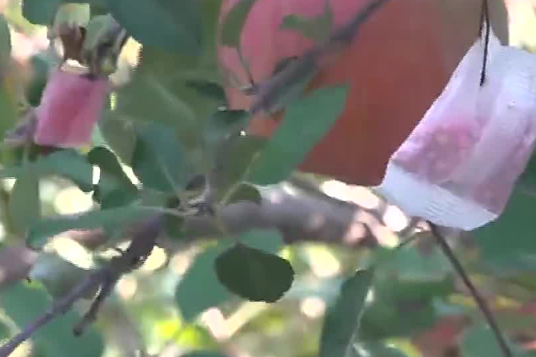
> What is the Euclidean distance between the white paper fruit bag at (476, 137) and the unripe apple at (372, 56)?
In the real scene, the white paper fruit bag at (476, 137) and the unripe apple at (372, 56) are separated by 4.1 inches, point to point.
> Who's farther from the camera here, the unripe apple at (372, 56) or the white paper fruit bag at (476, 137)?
Comparing the white paper fruit bag at (476, 137) and the unripe apple at (372, 56), the more distant object is the unripe apple.
